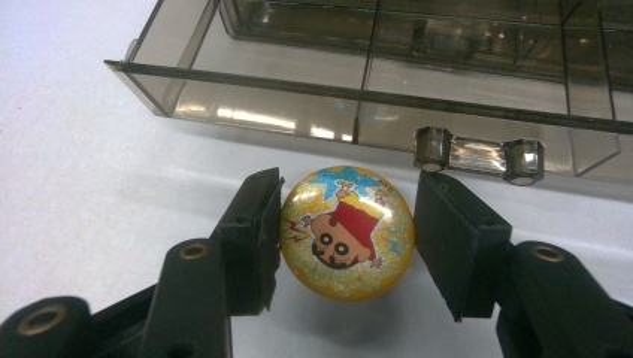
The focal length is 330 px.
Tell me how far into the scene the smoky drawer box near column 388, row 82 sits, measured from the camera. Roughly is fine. ~7 inches
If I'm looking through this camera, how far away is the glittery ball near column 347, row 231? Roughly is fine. ~3 inches
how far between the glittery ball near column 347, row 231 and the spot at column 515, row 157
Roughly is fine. ~2 inches
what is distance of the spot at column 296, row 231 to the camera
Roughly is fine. ~3 inches
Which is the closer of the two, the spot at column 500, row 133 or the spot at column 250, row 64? the spot at column 500, row 133
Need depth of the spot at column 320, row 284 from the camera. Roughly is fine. ~3 inches
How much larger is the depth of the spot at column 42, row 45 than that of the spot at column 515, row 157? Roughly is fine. ~4 inches
